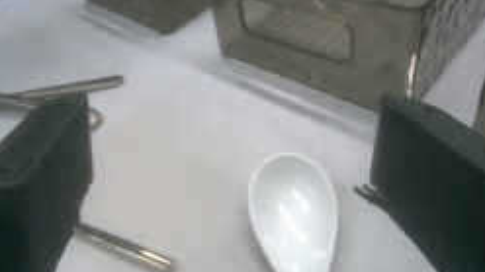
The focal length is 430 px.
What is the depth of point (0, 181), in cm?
6.4
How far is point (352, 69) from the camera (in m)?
0.254
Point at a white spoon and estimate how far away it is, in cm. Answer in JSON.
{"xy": [292, 200], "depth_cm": 21.7}
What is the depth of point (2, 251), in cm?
6.6
